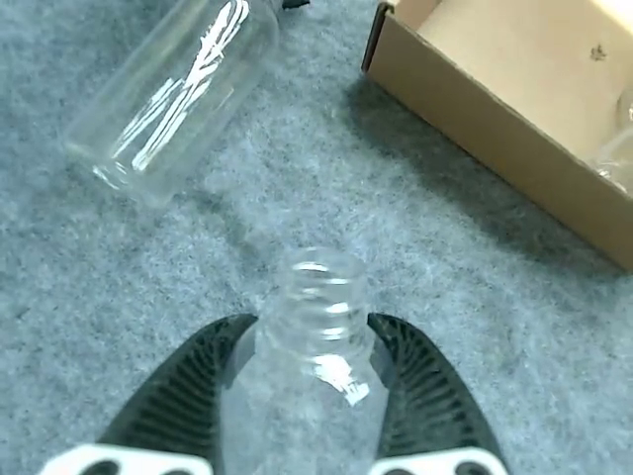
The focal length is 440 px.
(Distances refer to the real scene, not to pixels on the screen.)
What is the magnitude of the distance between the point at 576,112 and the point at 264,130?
147 millimetres

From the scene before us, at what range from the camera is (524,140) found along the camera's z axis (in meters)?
0.169

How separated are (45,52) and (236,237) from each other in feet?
0.389

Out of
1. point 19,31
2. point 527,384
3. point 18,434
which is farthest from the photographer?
point 19,31

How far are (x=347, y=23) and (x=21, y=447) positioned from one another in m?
0.218

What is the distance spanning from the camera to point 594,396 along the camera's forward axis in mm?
174

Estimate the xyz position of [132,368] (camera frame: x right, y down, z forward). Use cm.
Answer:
(-7.0, 4.7, 16.0)

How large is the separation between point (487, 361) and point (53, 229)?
0.175m

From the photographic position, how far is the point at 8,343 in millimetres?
159

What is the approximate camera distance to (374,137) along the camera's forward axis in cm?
19.8

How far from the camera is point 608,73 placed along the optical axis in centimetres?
22.1

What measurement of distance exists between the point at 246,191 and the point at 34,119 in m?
0.093

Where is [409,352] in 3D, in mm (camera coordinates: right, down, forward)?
(19, 26, 102)

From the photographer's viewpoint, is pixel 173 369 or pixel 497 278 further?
pixel 497 278

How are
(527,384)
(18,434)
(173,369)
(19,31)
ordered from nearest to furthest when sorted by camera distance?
(173,369) → (18,434) → (527,384) → (19,31)

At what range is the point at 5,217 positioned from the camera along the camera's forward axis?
6.75 inches

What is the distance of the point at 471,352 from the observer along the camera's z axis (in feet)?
0.572

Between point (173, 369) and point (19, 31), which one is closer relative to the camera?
point (173, 369)

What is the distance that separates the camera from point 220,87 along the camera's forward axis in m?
0.197

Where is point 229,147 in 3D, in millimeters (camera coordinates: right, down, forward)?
(-42, -38, 190)

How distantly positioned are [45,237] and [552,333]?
0.202 meters

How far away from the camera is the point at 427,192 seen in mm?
193

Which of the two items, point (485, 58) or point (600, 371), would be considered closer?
point (600, 371)
